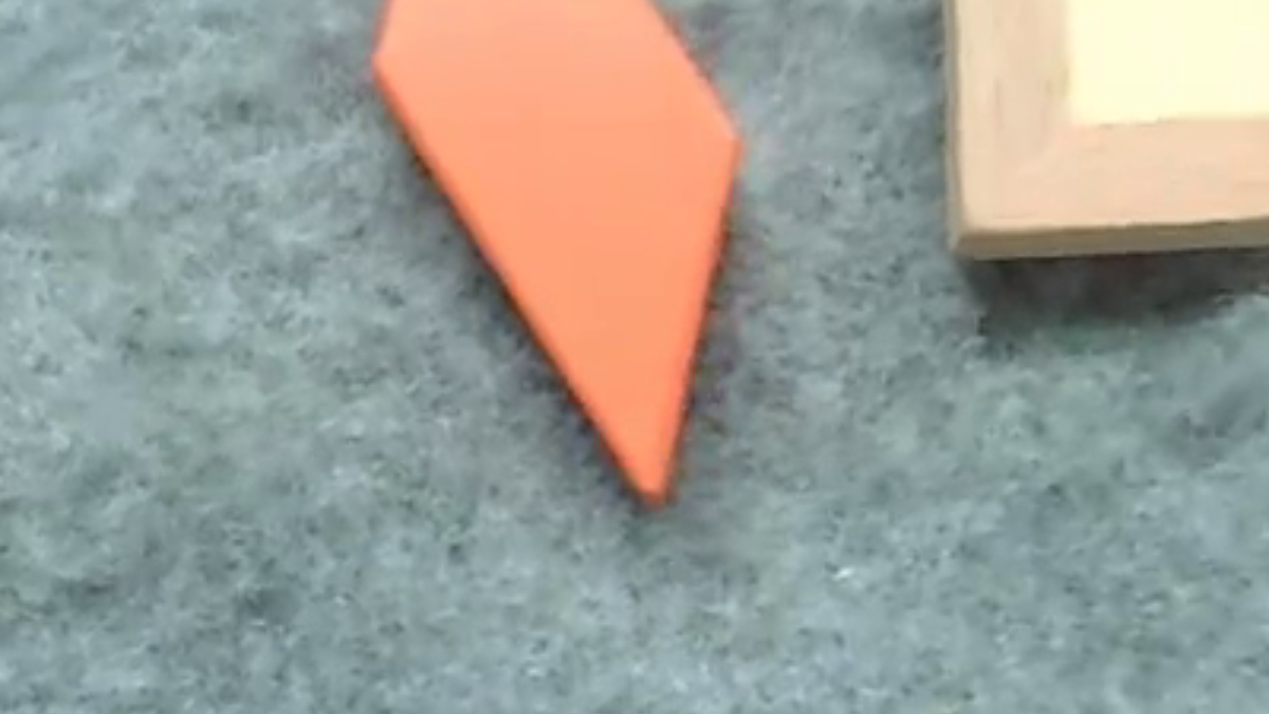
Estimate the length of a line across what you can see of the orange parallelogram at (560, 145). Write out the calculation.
Real size: about 2.5 cm
Endpoints: (461, 209), (691, 62)
Apparent size = sqrt((691 - 461)^2 + (209 - 62)^2) = 273 px
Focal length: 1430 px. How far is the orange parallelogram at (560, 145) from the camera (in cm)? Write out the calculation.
Depth = focal length * real size / apparent size = 1430 * 2.5 / 273 = 13.1 cm
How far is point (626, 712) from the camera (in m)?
0.133
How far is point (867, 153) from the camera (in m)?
0.138
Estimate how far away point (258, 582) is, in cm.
13.7
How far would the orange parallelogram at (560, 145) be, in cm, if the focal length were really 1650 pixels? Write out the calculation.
Depth = focal length * real size / apparent size = 1650 * 2.5 / 273 = 15.1 cm
